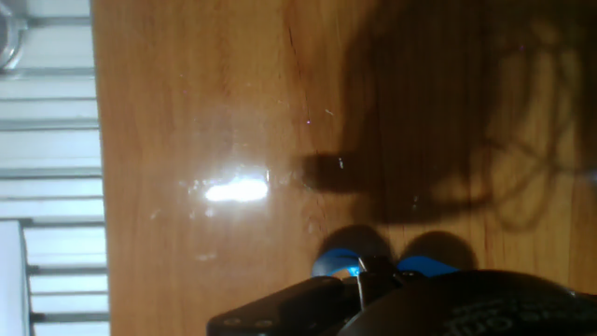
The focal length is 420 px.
<question>Estimate the real-world distance between the spot at pixel column 56, row 271 and the spot at pixel column 316, row 177.
A) 17.4 cm
B) 25.4 cm</question>
<answer>B) 25.4 cm</answer>
<question>How far from the camera would you say the spot at pixel column 533, row 37 is?
A) 39.3 cm
B) 26.9 cm
C) 12.5 cm
D) 18.4 cm</question>
<answer>A) 39.3 cm</answer>
<question>What is the distance between the camera and the spot at pixel column 453, row 128?
A) 39.6 cm
B) 77.1 cm</question>
<answer>A) 39.6 cm</answer>
<question>What's the camera's distance to the spot at pixel column 56, row 271?
A) 38.8 cm
B) 15.3 cm
C) 24.4 cm
D) 9.6 cm</question>
<answer>A) 38.8 cm</answer>
<question>Depth of the spot at pixel column 263, row 96 from the viewer?
A) 88.7 cm
B) 58.4 cm
C) 38.5 cm
D) 25.4 cm</question>
<answer>C) 38.5 cm</answer>
